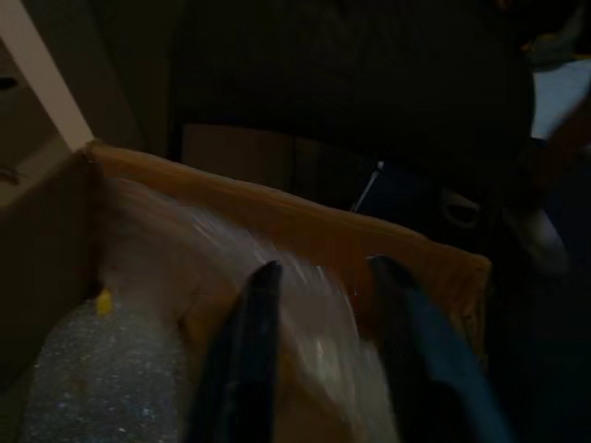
If you stretched a string from the point at (243, 361) straight to the point at (271, 169), how long would it be?
=> ~31.6 inches
Nearer to camera: the point at (419, 360), or the point at (270, 288)?
=> the point at (419, 360)
What's the depth to the point at (243, 361)?
=> ~2.7 inches
